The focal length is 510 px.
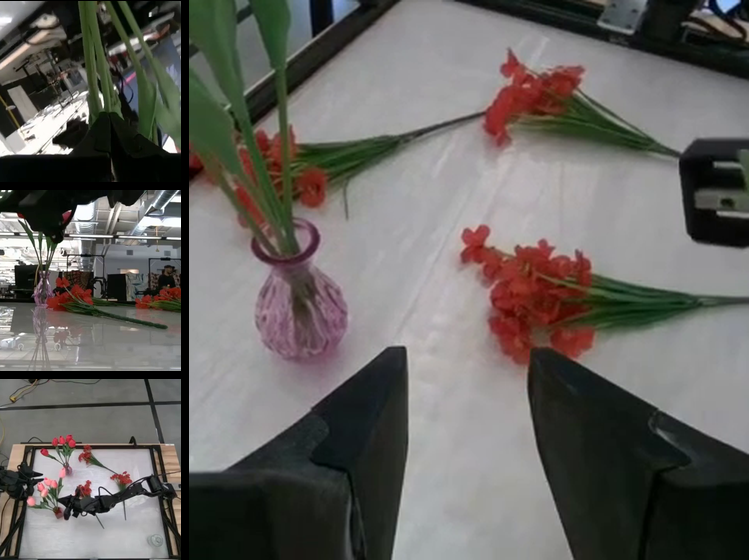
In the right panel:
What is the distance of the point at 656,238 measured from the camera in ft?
1.559

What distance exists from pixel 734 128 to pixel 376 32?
0.448 m

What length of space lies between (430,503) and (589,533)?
0.246 m

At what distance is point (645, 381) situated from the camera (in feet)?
1.244

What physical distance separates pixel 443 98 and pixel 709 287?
336mm

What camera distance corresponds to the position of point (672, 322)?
41.6cm

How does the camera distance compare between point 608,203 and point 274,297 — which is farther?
point 608,203

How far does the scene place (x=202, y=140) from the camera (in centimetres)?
15.9

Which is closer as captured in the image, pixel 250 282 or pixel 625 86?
pixel 250 282

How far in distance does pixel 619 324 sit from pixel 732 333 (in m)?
0.097

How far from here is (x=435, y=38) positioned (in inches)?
25.61

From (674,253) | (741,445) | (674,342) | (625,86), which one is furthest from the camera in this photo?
(625,86)

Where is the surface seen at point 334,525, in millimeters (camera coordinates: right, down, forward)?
(-14, 25, 50)

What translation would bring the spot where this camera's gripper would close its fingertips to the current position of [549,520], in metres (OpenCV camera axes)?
(0.048, 0.125, 0.198)

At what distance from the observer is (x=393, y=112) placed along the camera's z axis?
0.540m

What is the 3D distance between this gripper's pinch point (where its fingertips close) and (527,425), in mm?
249

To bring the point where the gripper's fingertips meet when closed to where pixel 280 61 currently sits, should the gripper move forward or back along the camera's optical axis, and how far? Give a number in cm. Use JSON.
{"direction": "forward", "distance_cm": 10.8}

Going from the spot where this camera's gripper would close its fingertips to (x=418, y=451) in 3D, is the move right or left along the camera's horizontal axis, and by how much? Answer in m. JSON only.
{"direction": "left", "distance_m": 0.033}

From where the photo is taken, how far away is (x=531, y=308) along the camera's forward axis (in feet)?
1.204

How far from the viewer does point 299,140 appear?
19.30 inches

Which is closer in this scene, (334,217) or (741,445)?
(741,445)

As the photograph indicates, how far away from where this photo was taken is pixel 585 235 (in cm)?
46.5

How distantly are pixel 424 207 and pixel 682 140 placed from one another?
313mm

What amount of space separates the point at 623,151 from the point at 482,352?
0.301m

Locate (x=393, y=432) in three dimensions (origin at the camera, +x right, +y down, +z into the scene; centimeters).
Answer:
(-1.2, 2.5, 8.1)

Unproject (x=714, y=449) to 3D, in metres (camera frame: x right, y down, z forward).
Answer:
(0.031, 0.021, 0.066)

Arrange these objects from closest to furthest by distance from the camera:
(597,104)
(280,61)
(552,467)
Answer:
(552,467) < (280,61) < (597,104)
